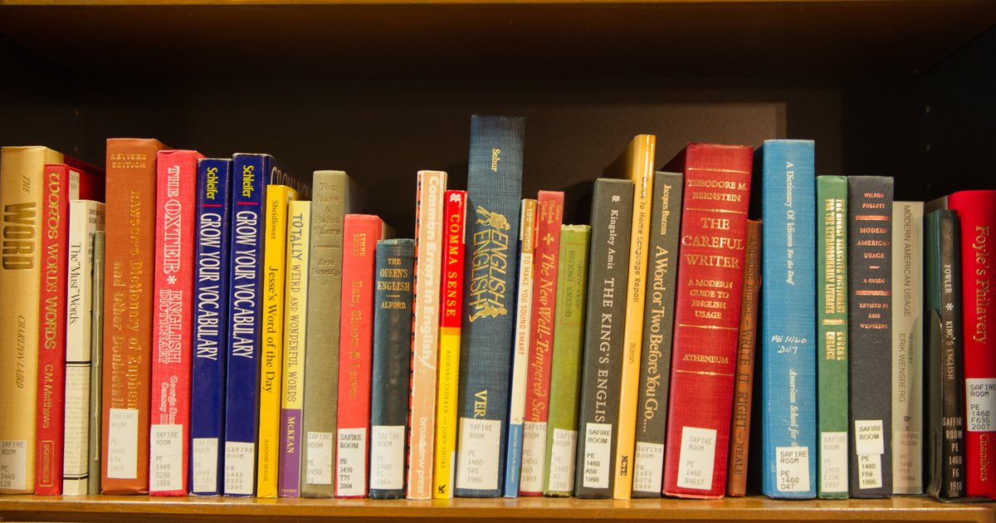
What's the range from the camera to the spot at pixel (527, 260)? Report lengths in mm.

713 mm

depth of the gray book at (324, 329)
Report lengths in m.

0.706 m

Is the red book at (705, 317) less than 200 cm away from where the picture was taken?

Yes

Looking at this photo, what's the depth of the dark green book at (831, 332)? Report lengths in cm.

70.6 cm

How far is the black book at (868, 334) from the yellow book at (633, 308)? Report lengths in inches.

6.3 in

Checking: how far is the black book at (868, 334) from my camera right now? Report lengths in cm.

70.7 cm

